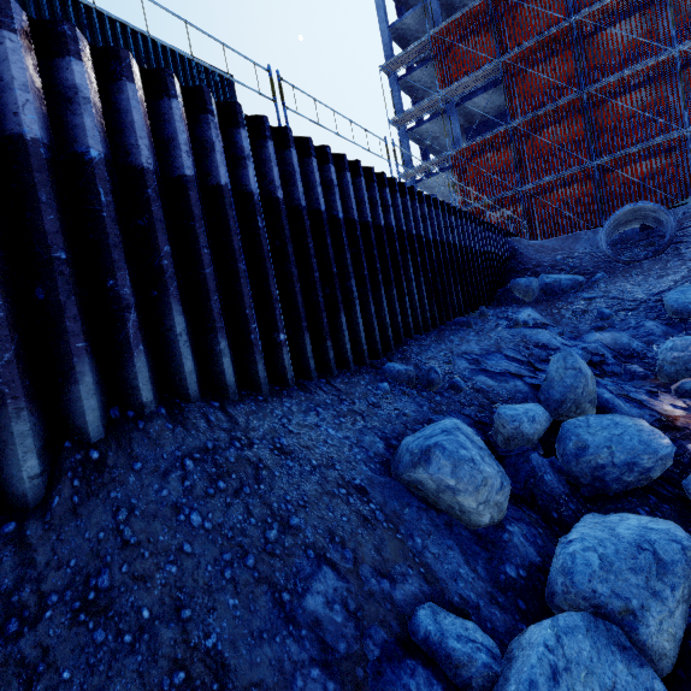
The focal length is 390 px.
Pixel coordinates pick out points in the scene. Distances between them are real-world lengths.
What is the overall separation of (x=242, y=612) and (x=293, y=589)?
1.34ft

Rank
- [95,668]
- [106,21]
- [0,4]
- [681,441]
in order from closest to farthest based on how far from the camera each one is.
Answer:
[95,668], [0,4], [681,441], [106,21]

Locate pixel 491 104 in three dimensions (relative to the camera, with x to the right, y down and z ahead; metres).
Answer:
(10.77, -17.72, 28.84)

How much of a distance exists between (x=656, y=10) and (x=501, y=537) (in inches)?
1129

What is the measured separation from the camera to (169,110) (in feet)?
14.8

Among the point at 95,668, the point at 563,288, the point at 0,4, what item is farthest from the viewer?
the point at 563,288

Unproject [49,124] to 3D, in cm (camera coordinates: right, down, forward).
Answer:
(-273, -204, 362)

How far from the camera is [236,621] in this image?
2745 mm

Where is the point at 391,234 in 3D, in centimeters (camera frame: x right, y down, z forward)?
(102, -244, 855)

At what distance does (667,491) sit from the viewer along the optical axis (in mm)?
4916

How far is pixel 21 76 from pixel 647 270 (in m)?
15.9

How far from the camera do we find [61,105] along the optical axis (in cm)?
370

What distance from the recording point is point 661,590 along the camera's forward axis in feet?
10.1

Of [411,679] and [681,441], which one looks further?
[681,441]

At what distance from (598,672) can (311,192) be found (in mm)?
6648

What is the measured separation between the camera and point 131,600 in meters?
2.68

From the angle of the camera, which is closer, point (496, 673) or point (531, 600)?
point (496, 673)

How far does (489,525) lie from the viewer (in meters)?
4.00

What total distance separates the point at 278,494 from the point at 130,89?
4466mm

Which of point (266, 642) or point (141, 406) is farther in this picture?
point (141, 406)

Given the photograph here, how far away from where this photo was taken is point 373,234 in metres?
7.84

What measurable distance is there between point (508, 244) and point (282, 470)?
1643 centimetres

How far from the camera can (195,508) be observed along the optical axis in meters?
3.29
